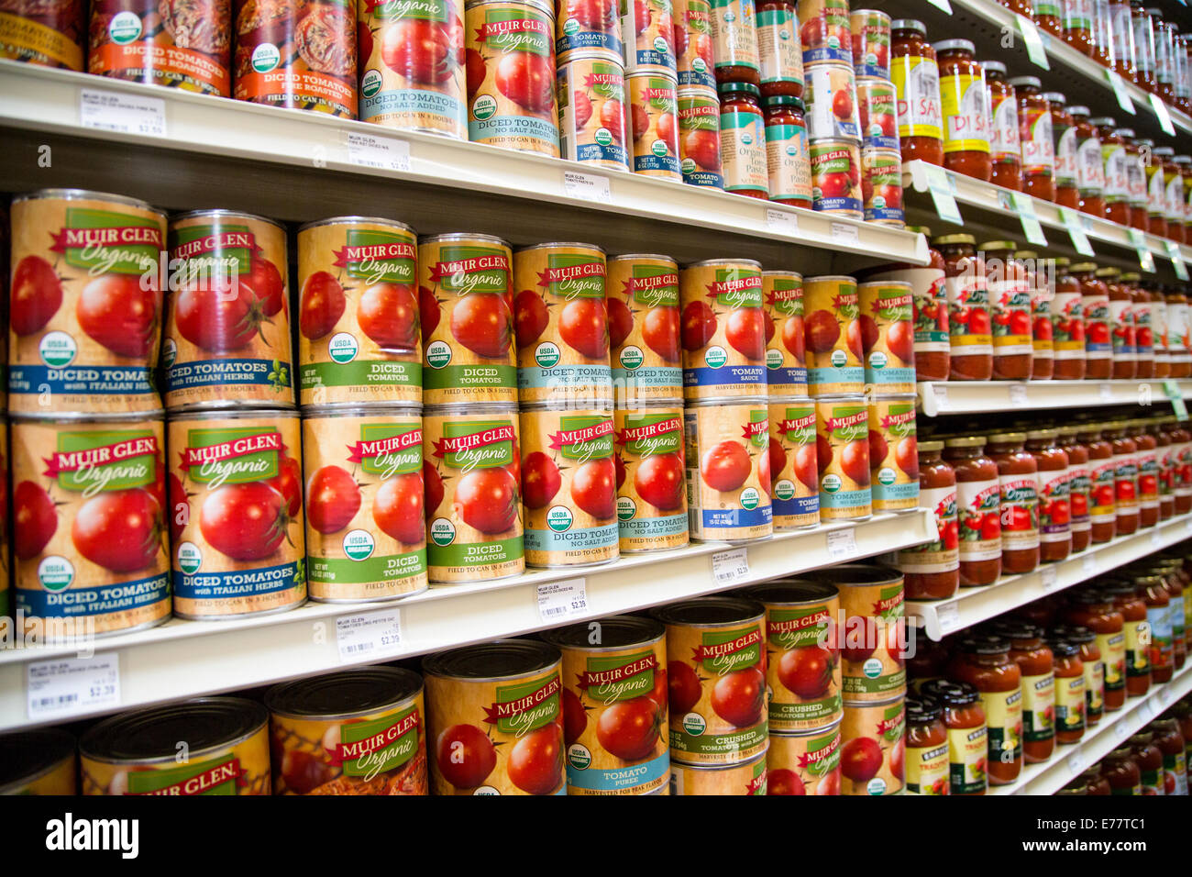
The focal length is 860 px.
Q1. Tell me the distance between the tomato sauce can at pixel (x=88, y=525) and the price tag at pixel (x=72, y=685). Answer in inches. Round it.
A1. 3

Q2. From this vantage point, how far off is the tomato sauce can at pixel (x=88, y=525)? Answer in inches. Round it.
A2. 19

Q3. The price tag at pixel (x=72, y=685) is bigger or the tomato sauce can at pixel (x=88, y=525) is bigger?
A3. tomato sauce can

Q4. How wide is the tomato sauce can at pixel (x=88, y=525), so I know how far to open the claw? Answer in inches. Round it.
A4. 3

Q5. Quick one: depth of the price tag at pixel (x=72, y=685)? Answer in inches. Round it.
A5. 18

